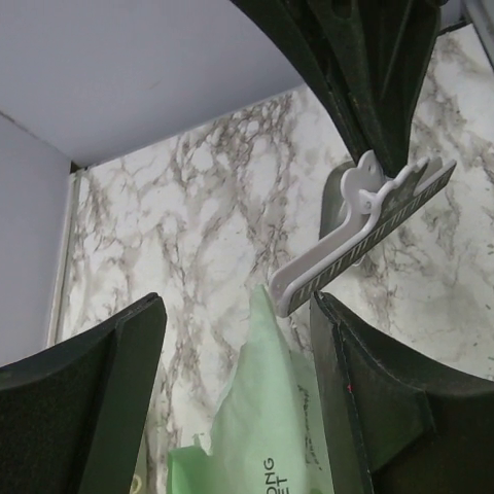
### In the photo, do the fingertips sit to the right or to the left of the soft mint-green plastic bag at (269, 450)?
left

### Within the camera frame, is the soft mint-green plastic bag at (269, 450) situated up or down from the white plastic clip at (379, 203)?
down

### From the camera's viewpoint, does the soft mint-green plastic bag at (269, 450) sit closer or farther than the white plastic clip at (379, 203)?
farther

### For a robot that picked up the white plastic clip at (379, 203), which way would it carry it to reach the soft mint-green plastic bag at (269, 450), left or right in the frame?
left

